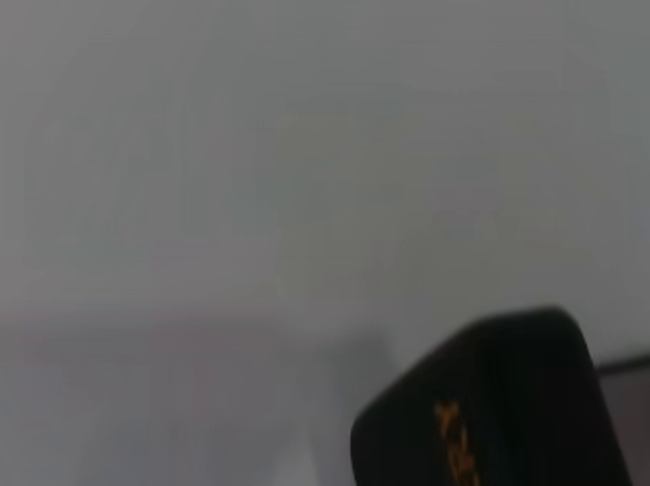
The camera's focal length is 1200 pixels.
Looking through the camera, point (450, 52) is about 296 mm away.
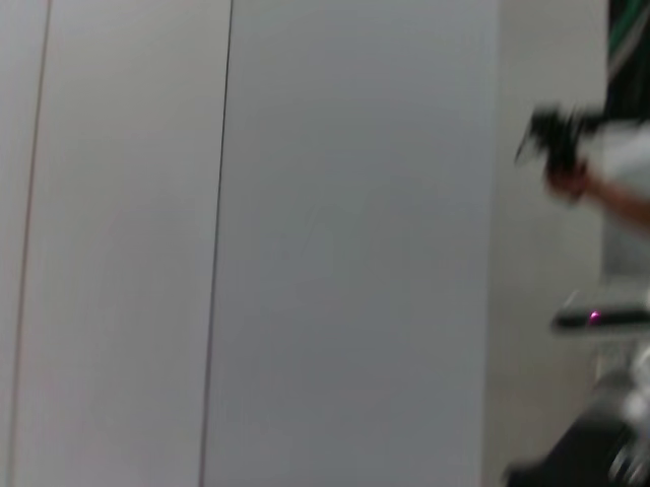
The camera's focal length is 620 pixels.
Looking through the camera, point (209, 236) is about 836 mm away.
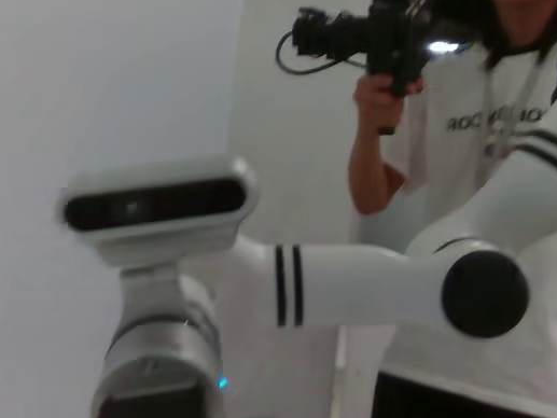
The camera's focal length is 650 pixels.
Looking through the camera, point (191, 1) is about 847 mm away.
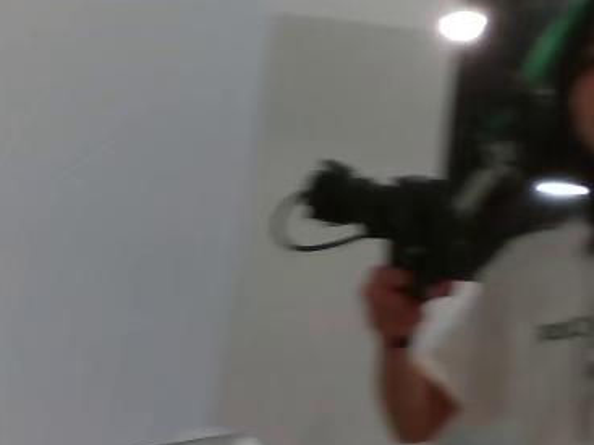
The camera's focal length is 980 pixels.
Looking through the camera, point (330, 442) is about 1758 mm away.
